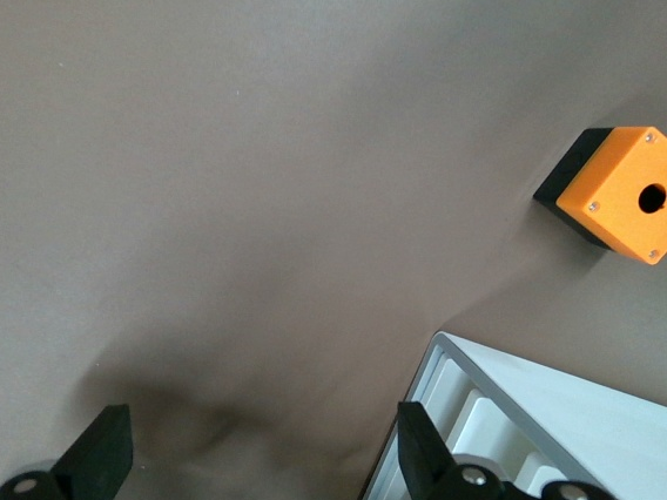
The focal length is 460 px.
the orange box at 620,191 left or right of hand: right
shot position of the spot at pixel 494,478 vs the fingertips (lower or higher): lower
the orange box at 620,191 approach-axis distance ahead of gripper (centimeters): 16
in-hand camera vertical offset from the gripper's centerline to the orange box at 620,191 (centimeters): up by 8
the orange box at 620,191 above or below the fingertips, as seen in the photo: above
